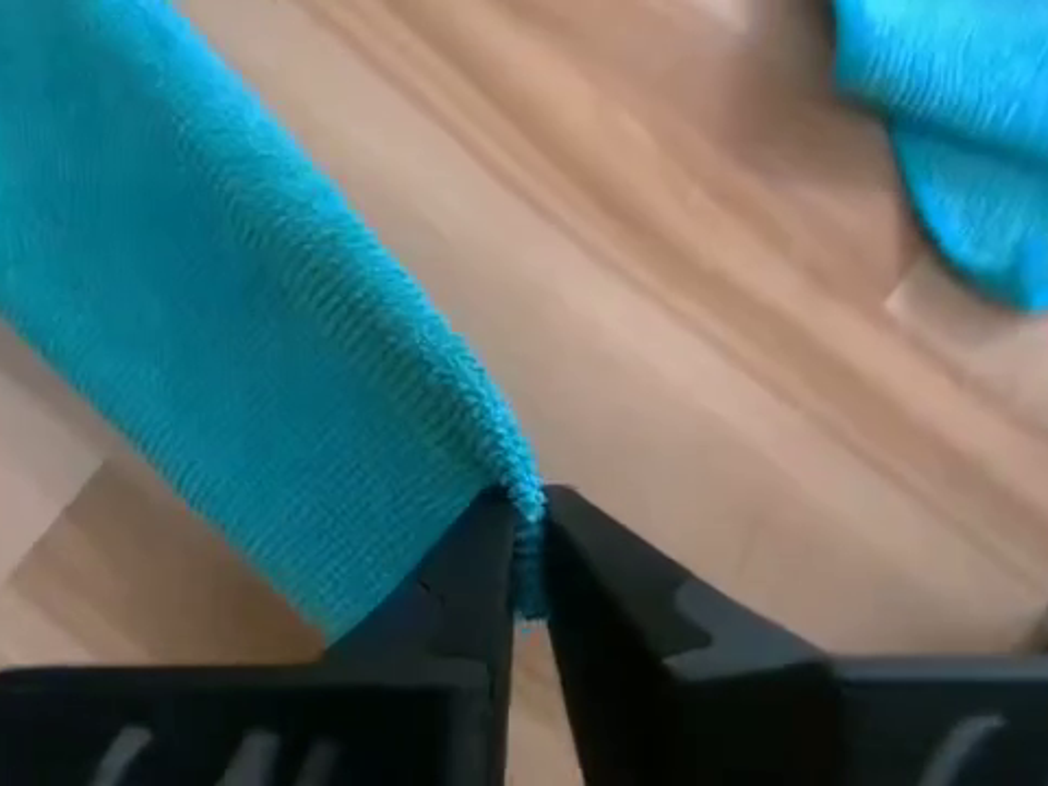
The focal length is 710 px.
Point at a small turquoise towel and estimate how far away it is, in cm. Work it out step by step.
Location: (46, 127)
Opposite edges: (50, 361), (273, 125)
Apparent size = √((273 - 50)² + (361 - 125)²) = 325 px
Physical size ≈ 6.9 cm
Distance = focal length · physical size / apparent size = 710 · 6.9 / 325 = 15.1 cm
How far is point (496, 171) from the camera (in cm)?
16.0
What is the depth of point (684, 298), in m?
0.159
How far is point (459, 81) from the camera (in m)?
0.162
